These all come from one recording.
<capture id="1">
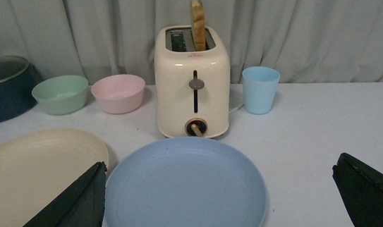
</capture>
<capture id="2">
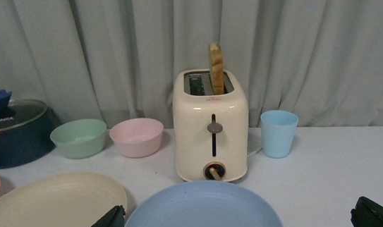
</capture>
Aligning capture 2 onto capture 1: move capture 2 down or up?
Up.

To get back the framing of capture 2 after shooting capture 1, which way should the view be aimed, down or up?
Up.

